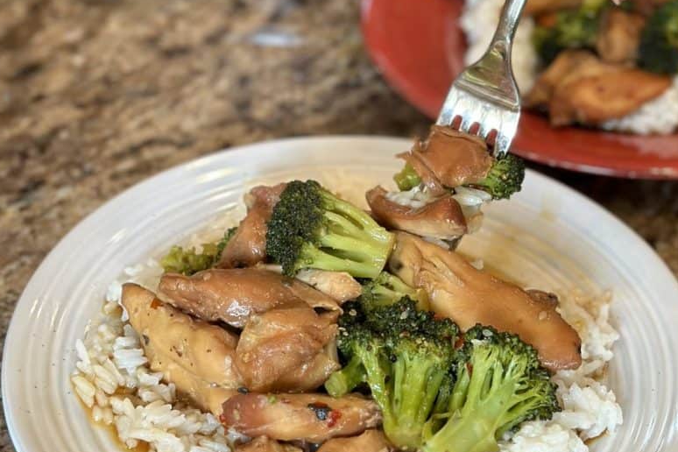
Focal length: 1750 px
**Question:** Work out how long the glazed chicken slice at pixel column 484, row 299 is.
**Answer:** 7.8 cm.

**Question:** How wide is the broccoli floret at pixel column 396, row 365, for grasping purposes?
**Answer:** 4.6 cm.

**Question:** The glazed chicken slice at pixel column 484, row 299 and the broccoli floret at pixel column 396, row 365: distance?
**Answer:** 4.5 cm.

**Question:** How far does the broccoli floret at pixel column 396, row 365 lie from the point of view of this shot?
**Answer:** 63.3 cm.

